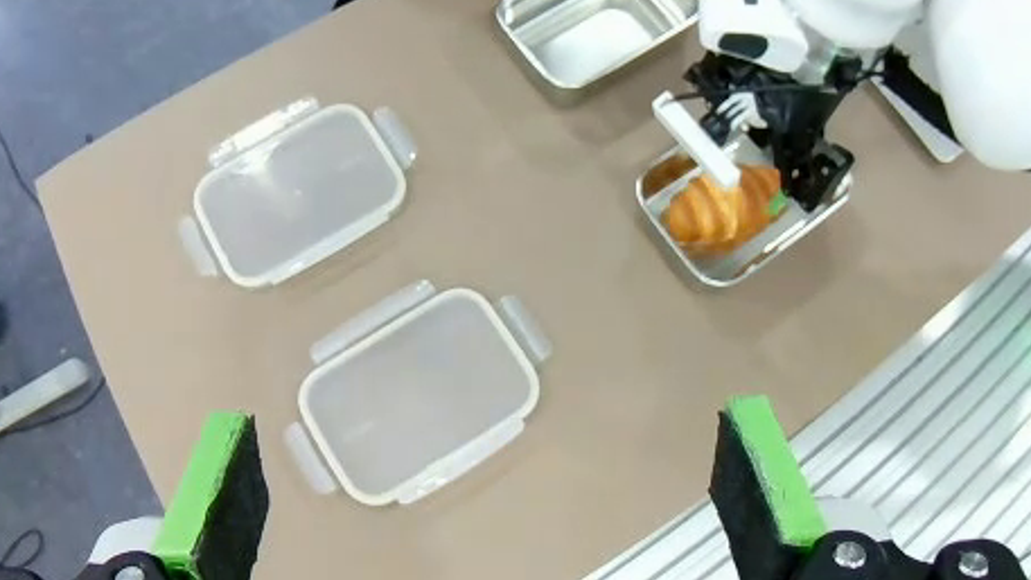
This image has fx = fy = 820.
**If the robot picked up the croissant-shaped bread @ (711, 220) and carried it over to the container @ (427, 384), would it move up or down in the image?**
down

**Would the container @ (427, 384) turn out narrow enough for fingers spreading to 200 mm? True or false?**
true

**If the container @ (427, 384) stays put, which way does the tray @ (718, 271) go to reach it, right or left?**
left

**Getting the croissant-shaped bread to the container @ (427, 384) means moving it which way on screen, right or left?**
left

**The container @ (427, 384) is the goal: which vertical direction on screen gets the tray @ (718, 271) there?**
down

